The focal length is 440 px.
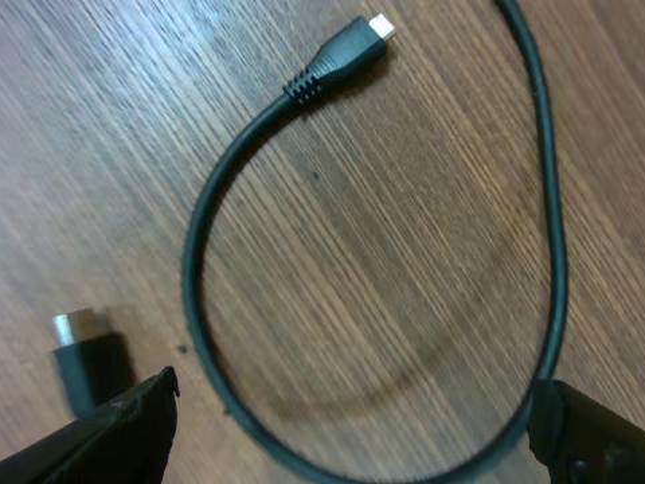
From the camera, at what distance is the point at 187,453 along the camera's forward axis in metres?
0.152

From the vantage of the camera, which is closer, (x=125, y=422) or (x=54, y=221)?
(x=125, y=422)

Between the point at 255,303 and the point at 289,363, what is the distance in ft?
0.080

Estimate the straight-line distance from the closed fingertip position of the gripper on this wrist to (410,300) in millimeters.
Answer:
68

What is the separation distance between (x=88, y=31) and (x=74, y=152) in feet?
0.139

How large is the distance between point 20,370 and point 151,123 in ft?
0.305

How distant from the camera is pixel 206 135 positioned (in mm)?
157

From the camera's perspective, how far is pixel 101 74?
0.512 ft

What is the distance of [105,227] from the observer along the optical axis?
0.154 m

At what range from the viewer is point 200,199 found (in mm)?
154

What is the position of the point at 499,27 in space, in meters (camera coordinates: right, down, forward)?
(0.068, -0.083, 0.162)

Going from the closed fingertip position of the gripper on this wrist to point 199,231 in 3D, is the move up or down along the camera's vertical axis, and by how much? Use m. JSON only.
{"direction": "up", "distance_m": 0.038}

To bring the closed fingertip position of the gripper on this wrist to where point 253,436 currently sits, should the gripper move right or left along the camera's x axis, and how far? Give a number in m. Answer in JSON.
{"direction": "left", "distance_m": 0.031}

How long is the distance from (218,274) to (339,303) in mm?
43

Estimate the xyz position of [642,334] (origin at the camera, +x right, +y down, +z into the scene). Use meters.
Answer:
(0.125, 0.036, 0.159)

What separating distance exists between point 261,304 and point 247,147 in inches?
2.19

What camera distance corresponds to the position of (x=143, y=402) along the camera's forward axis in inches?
3.30

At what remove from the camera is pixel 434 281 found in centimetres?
15.7

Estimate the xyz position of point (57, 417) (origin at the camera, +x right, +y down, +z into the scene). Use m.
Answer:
(-0.088, 0.058, 0.151)

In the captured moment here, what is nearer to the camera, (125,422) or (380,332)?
(125,422)

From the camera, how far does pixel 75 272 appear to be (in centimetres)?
15.3

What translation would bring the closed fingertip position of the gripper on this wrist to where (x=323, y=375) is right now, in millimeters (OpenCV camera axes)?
(-8, 13, 60)

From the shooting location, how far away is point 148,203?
0.155 m

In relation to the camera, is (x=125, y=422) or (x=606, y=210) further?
(x=606, y=210)
